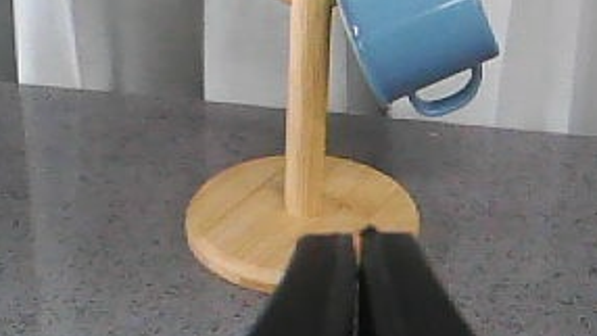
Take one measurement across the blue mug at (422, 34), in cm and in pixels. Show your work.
Real size ≈ 6.8 cm
Edge pixels: (357, 61), (483, 10)
Size in the image = √((483 − 357)² + (61 − 10)²) = 136 px
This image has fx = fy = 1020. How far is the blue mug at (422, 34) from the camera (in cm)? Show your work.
Depth = focal length × real size / size in the image = 1020 × 6.8 / 136 = 51.0 cm
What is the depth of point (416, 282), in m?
0.10
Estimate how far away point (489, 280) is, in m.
0.54
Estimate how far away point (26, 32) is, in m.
0.73
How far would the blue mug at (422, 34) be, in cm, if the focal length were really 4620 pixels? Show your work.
Depth = focal length × real size / size in the image = 4620 × 6.8 / 136 = 231.0 cm
